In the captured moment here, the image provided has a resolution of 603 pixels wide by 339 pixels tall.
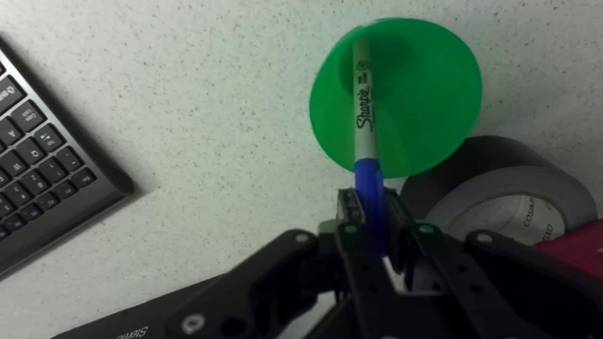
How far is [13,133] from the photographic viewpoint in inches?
9.38

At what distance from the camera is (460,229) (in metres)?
0.273

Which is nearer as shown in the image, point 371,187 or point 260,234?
point 371,187

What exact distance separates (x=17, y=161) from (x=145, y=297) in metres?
0.160

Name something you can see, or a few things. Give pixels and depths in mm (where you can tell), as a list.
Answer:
- pen [365,108]: 180 mm
- green cup [434,104]

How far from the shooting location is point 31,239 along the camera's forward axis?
10.69 inches

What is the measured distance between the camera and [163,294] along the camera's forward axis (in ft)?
1.069

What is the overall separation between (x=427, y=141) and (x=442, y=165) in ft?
0.123

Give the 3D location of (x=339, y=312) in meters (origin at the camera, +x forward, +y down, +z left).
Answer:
(0.090, 0.037, -0.009)

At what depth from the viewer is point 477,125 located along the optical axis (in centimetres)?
24.7

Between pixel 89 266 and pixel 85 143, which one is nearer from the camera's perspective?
pixel 85 143

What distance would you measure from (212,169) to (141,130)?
0.058 m

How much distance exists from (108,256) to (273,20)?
0.246m

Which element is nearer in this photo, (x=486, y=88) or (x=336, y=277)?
(x=336, y=277)

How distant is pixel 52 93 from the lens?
0.242 meters

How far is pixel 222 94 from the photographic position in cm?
24.0

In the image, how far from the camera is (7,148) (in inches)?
9.64

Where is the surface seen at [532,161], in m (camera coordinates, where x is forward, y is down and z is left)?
(0.212, -0.005, -0.141)
